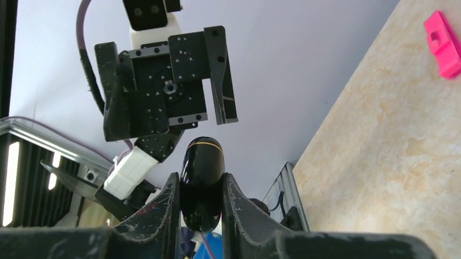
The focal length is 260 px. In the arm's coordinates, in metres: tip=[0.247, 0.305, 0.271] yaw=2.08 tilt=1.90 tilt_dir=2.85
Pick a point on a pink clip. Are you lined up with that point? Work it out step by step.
Pink clip: pixel (445, 46)
Going straight down, the gripper lands: below the picture
Gap right in the picture ~ 0.282 m
Gap up in the picture ~ 0.201 m
Picture right, in the arm's axes = (cos(yaw), sin(yaw)) = (cos(2.08), sin(2.08)) = (-0.487, 0.873)
Picture up, in the arm's axes = (-sin(yaw), cos(yaw)) = (-0.873, -0.487)
Move = gap right * picture right + gap up * picture up = 0.282 * (-0.487, 0.873) + 0.201 * (-0.873, -0.487) = (-0.313, 0.148) m
Goal = tip + move = (0.247, 0.305) + (-0.313, 0.148) = (-0.066, 0.453) m
Distance to move = sqrt((-0.313)**2 + 0.148**2) = 0.346 m
Lined up (within 0.02 m)? 0.346 >= 0.02, so no
